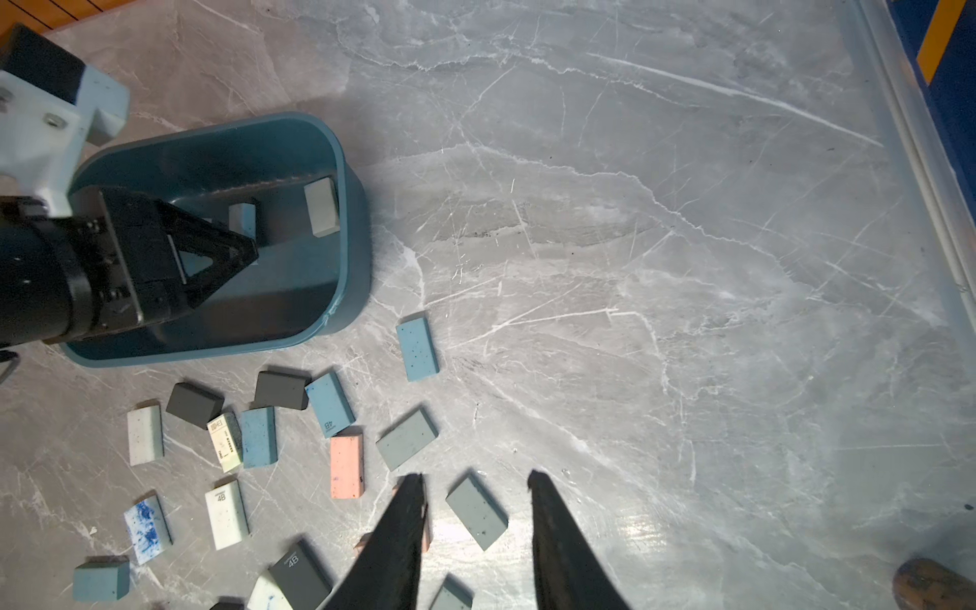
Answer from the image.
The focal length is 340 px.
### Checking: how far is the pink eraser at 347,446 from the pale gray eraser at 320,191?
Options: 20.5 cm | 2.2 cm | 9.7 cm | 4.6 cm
20.5 cm

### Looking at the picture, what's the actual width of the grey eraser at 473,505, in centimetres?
2.8 cm

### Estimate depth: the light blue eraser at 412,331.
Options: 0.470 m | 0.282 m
0.282 m

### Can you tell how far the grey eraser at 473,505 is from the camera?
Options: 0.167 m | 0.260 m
0.260 m

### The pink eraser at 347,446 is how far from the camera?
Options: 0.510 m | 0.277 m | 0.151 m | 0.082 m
0.277 m

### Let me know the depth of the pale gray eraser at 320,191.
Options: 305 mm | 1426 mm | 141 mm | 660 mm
305 mm

